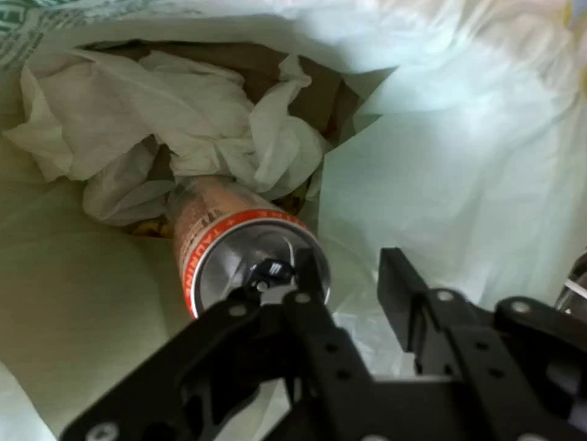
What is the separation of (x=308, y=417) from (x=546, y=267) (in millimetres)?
83

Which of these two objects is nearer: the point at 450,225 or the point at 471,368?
the point at 471,368

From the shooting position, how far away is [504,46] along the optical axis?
0.129 meters

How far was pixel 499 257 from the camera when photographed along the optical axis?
0.450ft

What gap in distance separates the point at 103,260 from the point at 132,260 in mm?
18

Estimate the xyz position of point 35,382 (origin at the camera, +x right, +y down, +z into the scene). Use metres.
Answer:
(-0.105, 0.066, 0.178)

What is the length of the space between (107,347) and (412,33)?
0.606ft

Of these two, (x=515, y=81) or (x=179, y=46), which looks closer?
(x=515, y=81)

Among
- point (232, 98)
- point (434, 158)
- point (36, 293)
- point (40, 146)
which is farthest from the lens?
point (232, 98)

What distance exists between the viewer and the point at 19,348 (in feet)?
0.606

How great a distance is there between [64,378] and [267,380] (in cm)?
11.4

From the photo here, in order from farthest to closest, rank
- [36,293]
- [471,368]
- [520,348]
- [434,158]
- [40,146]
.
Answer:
[40,146]
[36,293]
[434,158]
[520,348]
[471,368]

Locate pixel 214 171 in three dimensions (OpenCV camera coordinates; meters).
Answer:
(-0.048, -0.029, 0.268)

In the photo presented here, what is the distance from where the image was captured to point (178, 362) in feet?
0.320

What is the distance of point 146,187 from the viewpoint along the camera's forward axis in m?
0.316

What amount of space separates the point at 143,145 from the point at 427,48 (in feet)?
0.699

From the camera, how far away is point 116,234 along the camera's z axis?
0.301 meters

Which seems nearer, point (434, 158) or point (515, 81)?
point (515, 81)

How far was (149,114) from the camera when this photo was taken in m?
0.253

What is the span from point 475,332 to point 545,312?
28 mm

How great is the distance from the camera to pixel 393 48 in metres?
0.146

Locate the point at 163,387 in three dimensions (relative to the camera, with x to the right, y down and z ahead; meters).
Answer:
(-0.027, 0.034, 0.090)

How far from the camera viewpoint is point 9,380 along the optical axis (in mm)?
165
